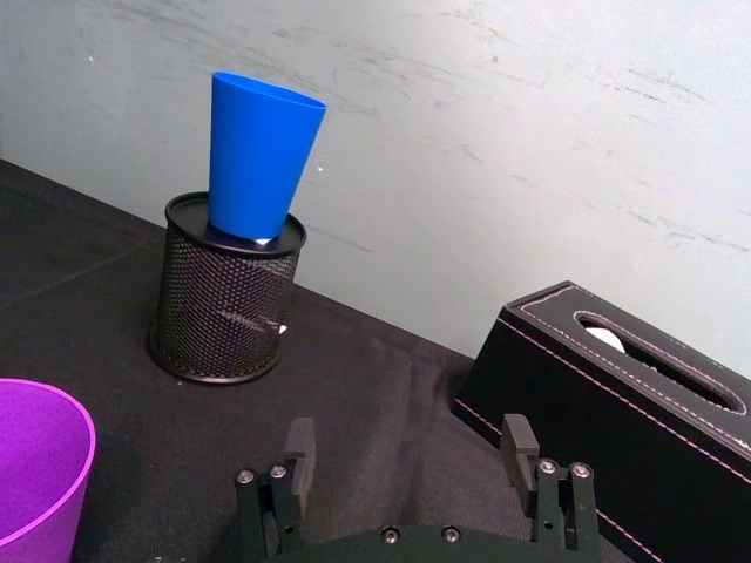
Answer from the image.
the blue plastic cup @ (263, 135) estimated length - 93 mm.
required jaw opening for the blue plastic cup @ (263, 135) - 50 mm.
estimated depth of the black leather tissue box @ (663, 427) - 251 mm.
